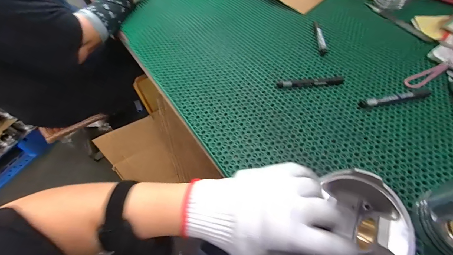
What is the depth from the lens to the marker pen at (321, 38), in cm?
57.0
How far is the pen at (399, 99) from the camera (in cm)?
44.3
